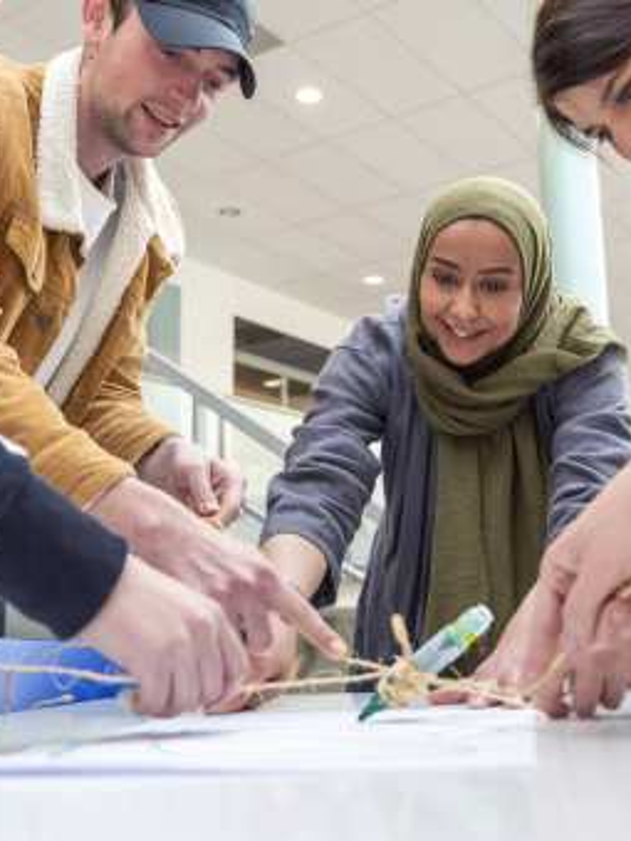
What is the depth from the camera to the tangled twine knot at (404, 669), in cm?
87.9
